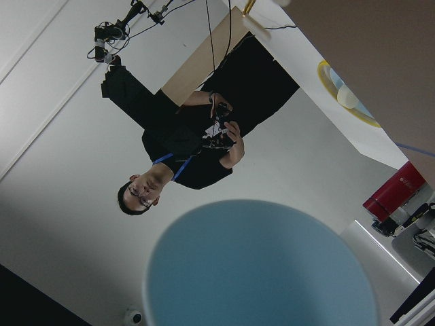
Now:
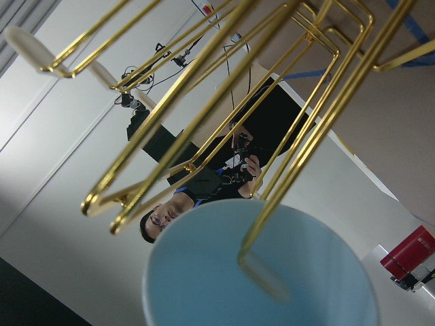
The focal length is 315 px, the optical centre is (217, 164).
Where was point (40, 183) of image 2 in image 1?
[10, 160]
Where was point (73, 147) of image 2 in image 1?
[45, 122]
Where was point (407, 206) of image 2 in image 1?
[392, 134]
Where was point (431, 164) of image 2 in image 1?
[427, 36]
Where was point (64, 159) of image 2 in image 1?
[35, 136]
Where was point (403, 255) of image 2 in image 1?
[385, 195]
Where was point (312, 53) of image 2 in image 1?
out of view
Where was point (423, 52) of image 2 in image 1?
out of view
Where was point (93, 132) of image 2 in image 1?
[66, 107]
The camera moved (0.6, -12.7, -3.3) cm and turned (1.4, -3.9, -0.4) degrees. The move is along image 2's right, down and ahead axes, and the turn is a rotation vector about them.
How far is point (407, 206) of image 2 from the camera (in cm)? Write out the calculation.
Same point in image 1: (392, 134)
Lens distortion: small
Without the rotation = (392, 134) rotated by (-1.4, 3.9, 0.4) degrees = (421, 142)
Parallax in y = 142 − 206 = -64 px
Pixels from centre = 142 − 164 = -22 px
Depth = (focal length × move down − pixels from centre × move ahead) / parallax = (315 × (-12.7) − (-22) × (-3.3)) / (-64) = (-4000.5 − 72.6) / (-64) = -4073.1 / (-64) = 63.6 cm
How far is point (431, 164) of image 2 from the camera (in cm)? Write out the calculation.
Same point in image 1: (427, 36)
Lens distortion: small
Without the rotation = (427, 36) rotated by (-1.4, 3.9, 0.4) degrees = (458, 40)
Parallax in y = 40 − 164 = -124 px
Pixels from centre = 40 − 164 = -124 px
Depth = (focal length × move down − pixels from centre × move ahead) / parallax = (315 × (-12.7) − (-124) × (-3.3)) / (-124) = (-4000.5 − 409.2) / (-124) = -4409.7 / (-124) = 35.6 cm
